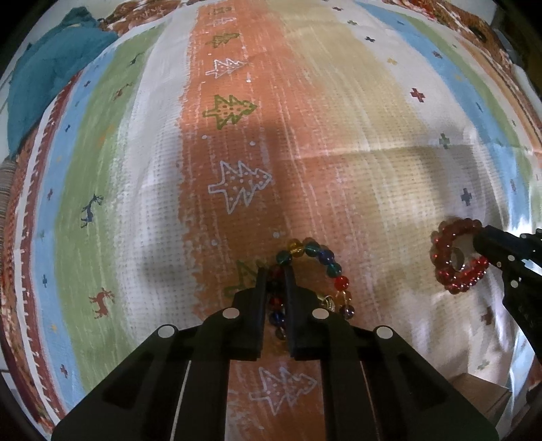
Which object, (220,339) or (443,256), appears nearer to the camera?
(220,339)

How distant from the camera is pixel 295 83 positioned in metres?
0.151

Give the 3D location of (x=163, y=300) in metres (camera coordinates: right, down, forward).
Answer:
(-0.073, 0.050, 0.116)

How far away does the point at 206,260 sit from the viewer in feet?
0.400

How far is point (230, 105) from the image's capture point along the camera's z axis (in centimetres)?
14.7

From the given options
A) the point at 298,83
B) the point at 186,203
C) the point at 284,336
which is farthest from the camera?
the point at 298,83

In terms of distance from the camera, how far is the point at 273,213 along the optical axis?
0.128m

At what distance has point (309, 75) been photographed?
153mm

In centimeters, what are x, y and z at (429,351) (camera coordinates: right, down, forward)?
(11.5, 9.5, 10.1)

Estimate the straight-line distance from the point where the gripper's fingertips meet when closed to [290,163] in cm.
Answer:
7.6

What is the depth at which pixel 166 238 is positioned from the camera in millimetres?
125

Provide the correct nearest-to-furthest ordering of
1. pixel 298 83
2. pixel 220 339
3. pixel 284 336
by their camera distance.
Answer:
pixel 220 339, pixel 284 336, pixel 298 83

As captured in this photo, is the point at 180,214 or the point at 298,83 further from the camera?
the point at 298,83

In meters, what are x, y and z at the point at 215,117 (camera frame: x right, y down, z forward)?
(-0.047, -0.084, 0.144)

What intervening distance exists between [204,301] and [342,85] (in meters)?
0.204

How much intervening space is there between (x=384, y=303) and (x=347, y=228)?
55mm

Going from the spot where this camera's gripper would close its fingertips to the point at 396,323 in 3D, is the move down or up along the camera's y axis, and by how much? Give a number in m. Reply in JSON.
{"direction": "down", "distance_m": 0.031}

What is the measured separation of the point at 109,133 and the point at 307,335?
24.4 centimetres

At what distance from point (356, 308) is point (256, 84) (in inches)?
7.42

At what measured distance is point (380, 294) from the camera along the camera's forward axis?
11.5cm

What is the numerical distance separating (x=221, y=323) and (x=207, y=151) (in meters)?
0.116

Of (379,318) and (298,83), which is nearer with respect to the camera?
(379,318)

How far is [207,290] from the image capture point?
0.118 metres

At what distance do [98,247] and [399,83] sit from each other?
1.060ft

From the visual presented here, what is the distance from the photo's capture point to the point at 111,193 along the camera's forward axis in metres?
0.134

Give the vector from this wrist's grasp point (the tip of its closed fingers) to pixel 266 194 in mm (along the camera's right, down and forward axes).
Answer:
(-5, -53, 0)

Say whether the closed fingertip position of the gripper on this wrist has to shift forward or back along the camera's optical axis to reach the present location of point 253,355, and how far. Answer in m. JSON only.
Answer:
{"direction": "back", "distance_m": 0.068}
